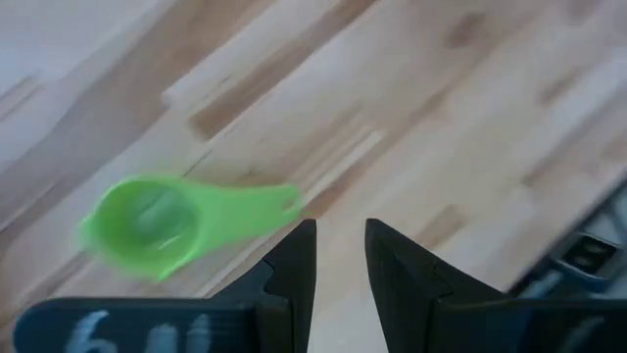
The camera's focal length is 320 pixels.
- Along the viewing direction, how far away is the green cup located at (158,223) in inches? A rough figure will do.
- 9 inches.
- distance the point at (540,281) and the point at (350,135)
(in inches) A rough figure will do.
- 11 inches.
- Camera-to-point at (114,203) range in inches? A rough figure will do.
- 8 inches.
- I'd like the distance from the camera to the point at (25,95). (in inches) A rough figure will do.
- 8 inches.
